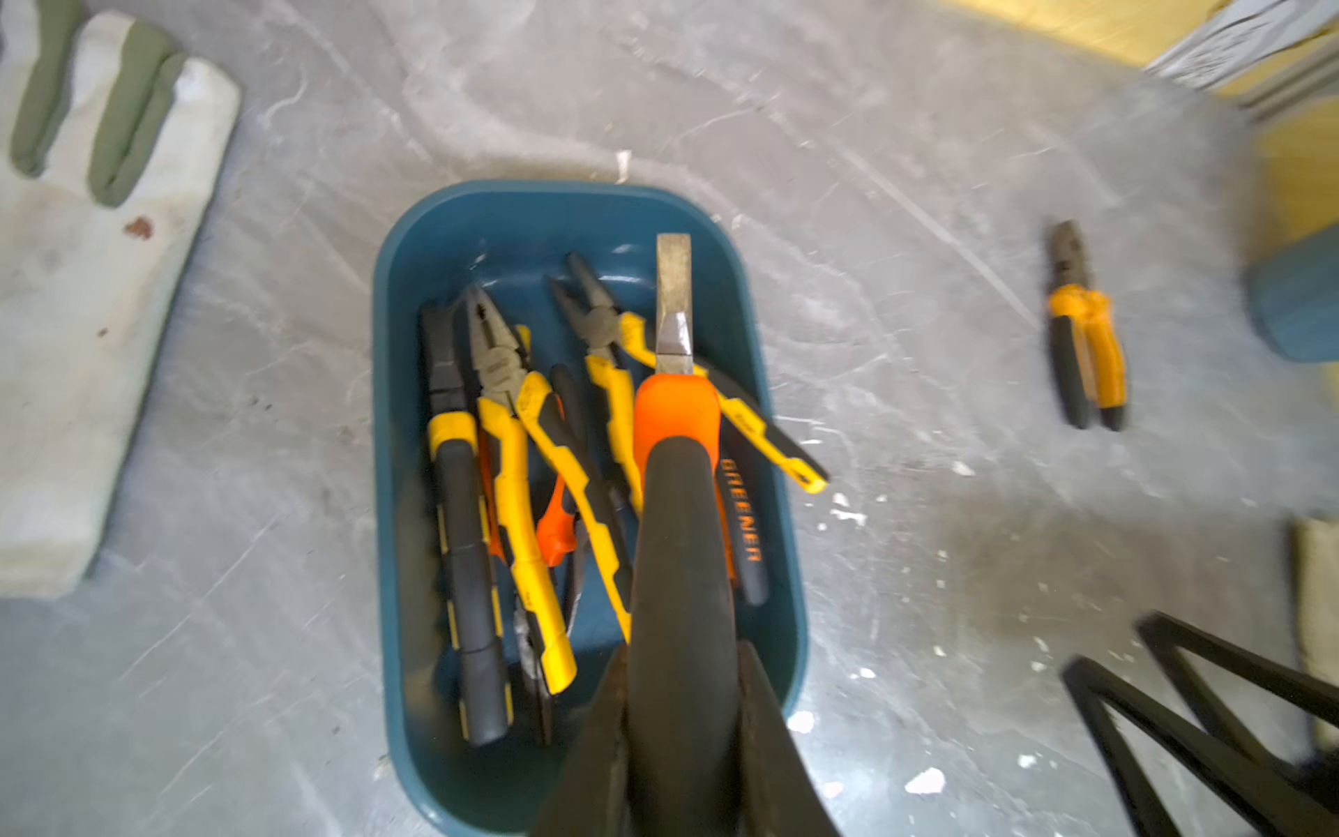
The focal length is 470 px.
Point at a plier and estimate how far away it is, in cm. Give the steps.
Position in the image: (1085, 353)
Opposite edges: (1059, 224), (1098, 410)
Size in pixels = sqrt((1098 - 1059)^2 + (410 - 224)^2) = 190 px
Real size: about 14.6 cm
Depth = focal length * real size / size in pixels = 470 * 14.6 / 190 = 36.1 cm
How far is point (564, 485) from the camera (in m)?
0.214
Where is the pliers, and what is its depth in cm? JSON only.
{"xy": [607, 326], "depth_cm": 24.1}
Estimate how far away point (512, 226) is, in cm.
22.9
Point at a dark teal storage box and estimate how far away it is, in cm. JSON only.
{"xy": [495, 234], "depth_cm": 23.0}
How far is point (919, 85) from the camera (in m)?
0.392
